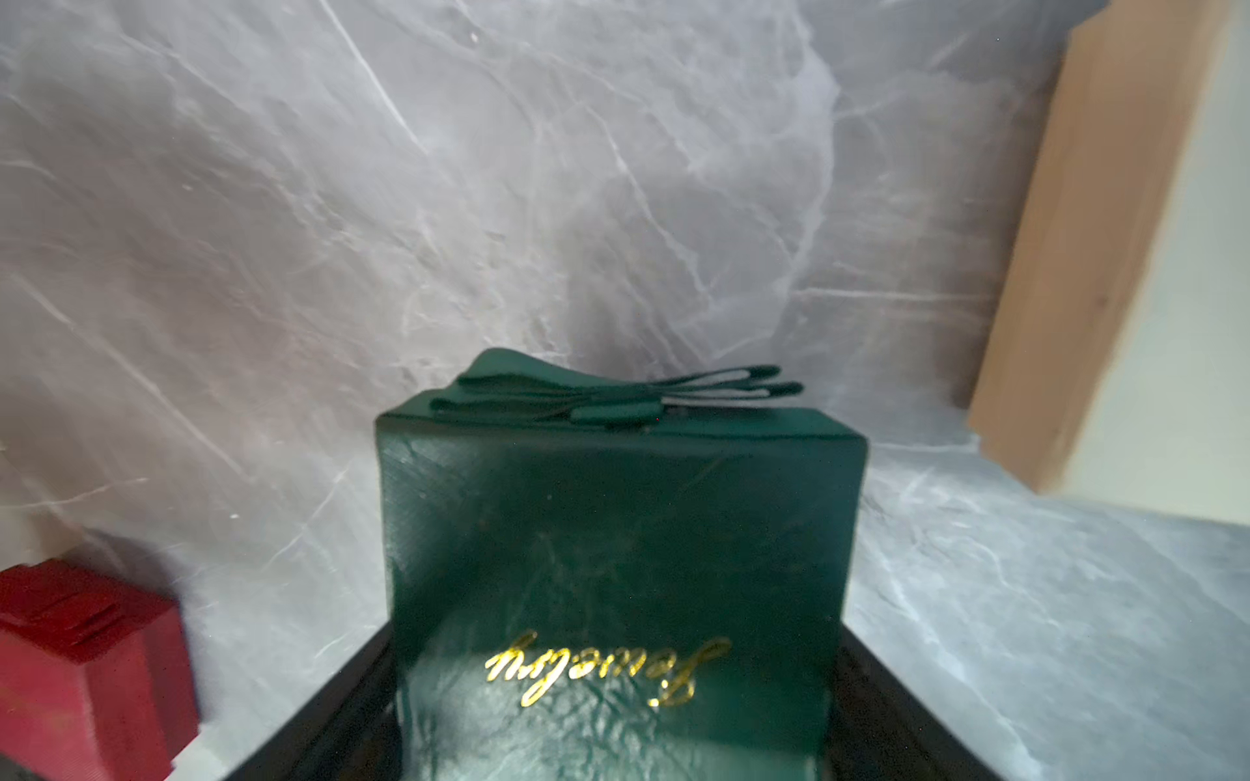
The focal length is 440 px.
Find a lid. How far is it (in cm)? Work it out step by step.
Pixel: (620, 541)
Edges: (385, 564), (849, 564)
Size in the image = 849 - 385 = 464 px
True size ~ 8.0 cm
Distance from the camera = focal length * true size / size in the image = 440 * 8.0 / 464 = 7.6 cm
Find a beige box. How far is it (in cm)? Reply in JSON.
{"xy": [1108, 271], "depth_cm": 7.6}
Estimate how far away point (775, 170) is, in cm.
11.2
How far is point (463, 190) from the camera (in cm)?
13.0
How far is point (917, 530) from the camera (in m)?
0.127
